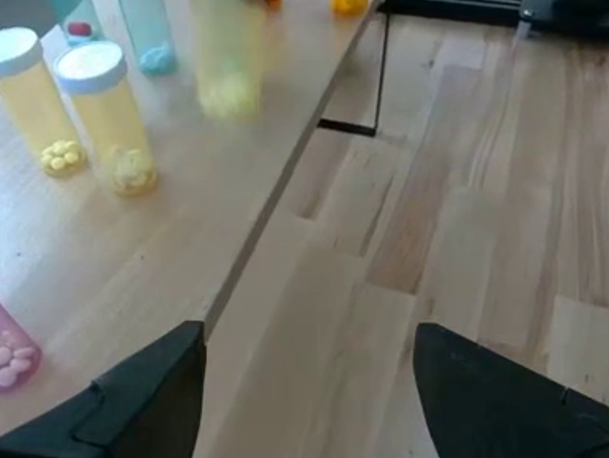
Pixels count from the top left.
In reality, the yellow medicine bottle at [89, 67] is 2.3 cm wide.
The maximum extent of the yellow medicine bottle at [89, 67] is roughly 6.4 cm.
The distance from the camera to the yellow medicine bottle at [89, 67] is 19.1 cm.
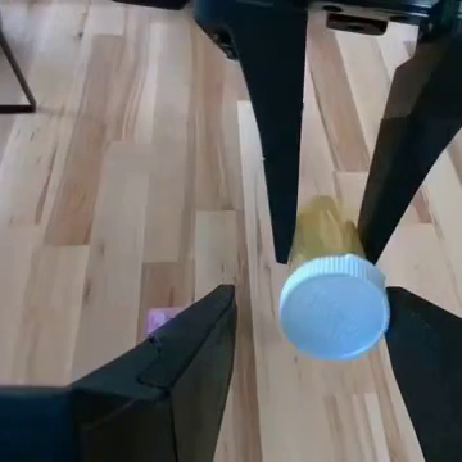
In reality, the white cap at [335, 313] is 2.6 cm wide.
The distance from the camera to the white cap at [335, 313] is 9.9 cm.
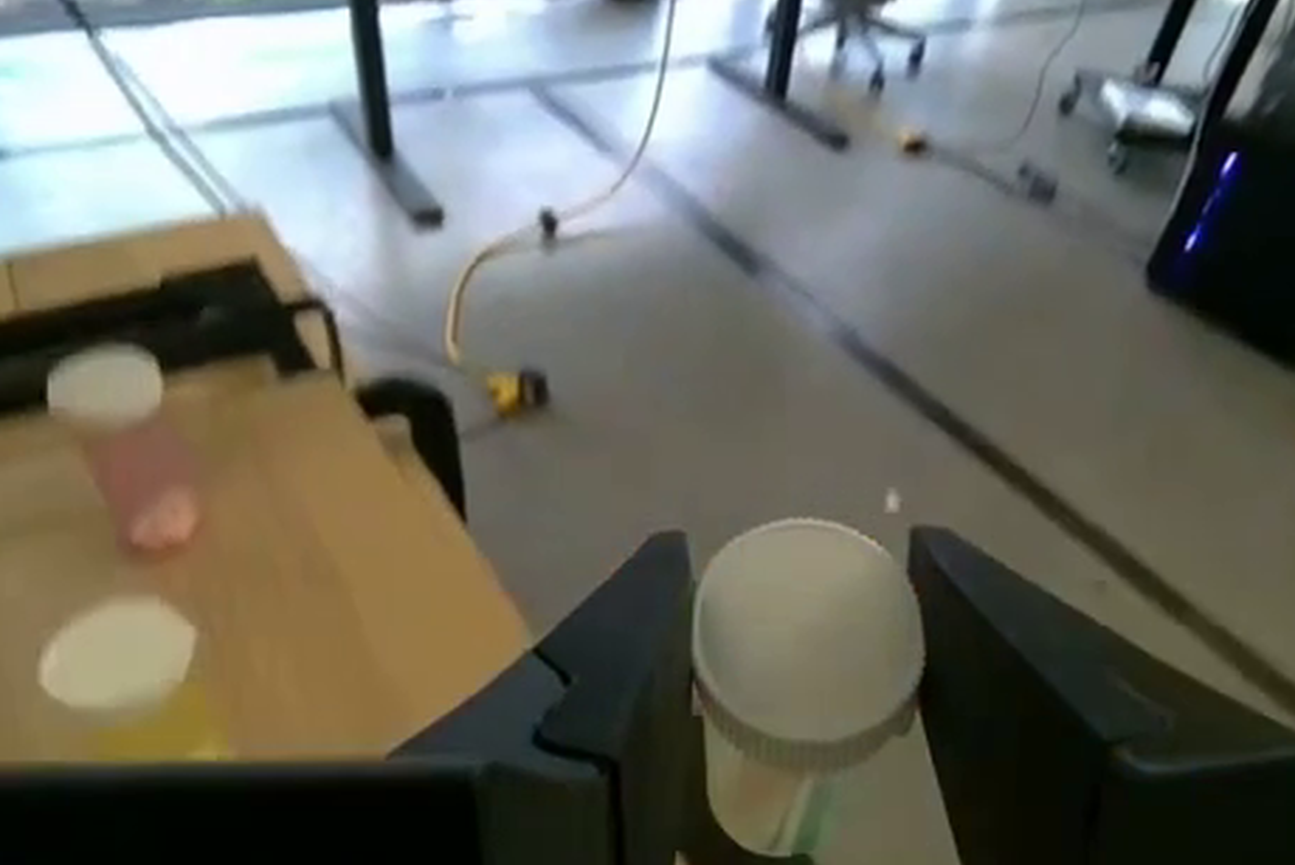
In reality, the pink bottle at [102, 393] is 2.4 cm wide.
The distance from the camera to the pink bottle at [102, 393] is 24.0 cm.
